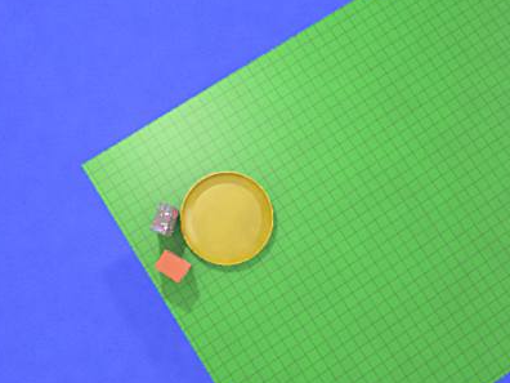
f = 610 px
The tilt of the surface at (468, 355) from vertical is 90 degrees.
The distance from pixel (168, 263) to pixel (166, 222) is 2.8 in.
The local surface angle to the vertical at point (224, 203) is 90 degrees.
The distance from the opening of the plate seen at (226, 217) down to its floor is 0.8 in.
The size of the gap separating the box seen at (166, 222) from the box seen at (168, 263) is 0.9 in.
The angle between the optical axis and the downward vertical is 6 degrees.
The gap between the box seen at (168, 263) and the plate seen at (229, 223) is 0.8 in.
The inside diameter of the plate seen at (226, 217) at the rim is 6.4 in.
